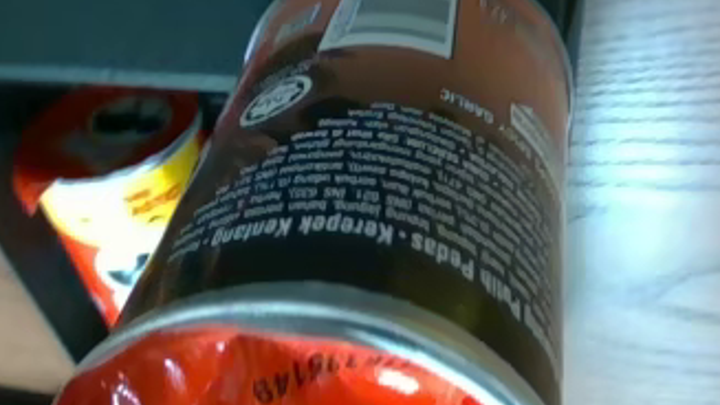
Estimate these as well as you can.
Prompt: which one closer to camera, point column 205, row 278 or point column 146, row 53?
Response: Point column 205, row 278

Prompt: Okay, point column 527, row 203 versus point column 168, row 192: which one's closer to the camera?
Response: Point column 527, row 203

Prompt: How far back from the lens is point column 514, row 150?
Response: 0.105 m

